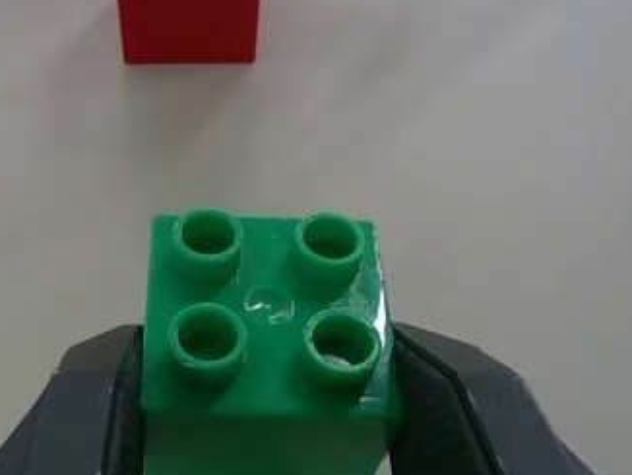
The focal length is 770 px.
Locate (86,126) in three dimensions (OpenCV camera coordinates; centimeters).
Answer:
(-5.8, -2.8, 19.0)

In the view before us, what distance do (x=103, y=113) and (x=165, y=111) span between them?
0.02 m

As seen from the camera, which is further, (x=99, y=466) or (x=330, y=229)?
(x=330, y=229)

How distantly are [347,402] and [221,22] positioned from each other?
12.8 cm

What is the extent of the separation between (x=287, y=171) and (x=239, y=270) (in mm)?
90

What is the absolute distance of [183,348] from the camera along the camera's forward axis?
0.09m

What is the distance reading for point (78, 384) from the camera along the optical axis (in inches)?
2.84

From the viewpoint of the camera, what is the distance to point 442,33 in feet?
0.70

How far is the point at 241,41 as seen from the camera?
194 mm

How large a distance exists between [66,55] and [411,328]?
14.9 cm

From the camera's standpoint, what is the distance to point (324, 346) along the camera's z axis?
0.09 m

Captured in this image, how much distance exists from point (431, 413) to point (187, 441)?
0.03 meters

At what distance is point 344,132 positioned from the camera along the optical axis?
19.0cm

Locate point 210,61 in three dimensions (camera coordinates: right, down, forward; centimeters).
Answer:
(-2.8, -4.5, 19.9)

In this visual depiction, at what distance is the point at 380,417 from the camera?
0.09 meters

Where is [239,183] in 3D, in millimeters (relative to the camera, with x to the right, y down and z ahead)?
(-18, -13, 180)

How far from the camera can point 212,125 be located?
0.626 feet

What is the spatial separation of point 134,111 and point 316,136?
0.05m

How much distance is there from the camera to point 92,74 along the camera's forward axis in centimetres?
20.1
